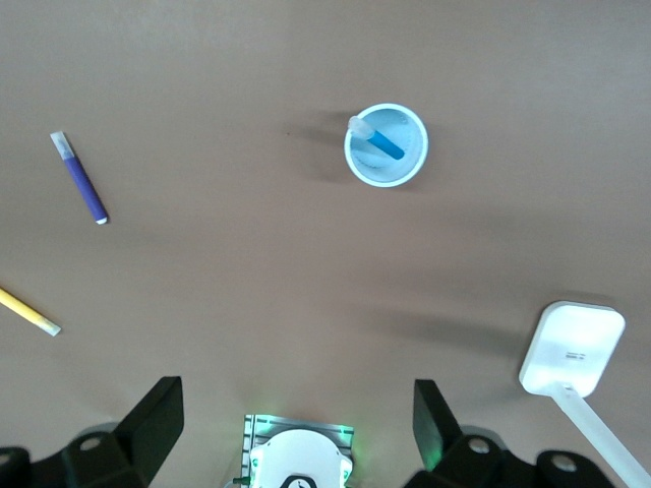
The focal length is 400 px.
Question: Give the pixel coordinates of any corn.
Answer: no corn in this image

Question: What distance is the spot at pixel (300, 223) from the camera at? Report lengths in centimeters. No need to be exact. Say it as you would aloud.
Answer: fifty-six centimetres

